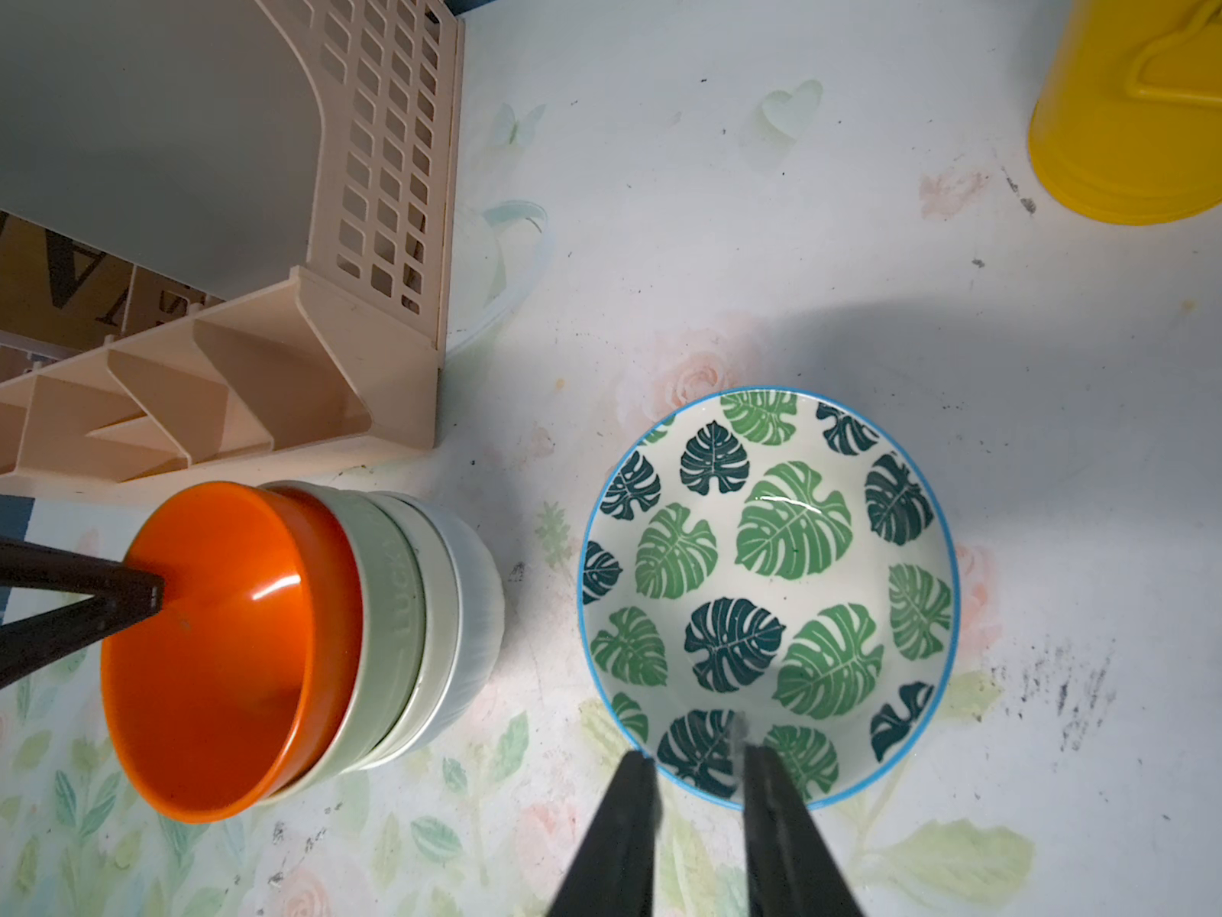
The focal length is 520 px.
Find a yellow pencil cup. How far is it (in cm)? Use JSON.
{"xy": [1184, 87], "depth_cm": 16.9}
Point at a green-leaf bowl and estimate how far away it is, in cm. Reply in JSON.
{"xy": [767, 575], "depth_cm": 21.4}
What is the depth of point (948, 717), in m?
0.21
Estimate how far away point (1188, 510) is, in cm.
20.2
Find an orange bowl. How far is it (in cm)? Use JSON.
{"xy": [227, 679], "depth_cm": 22.0}
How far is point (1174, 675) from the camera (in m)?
0.19
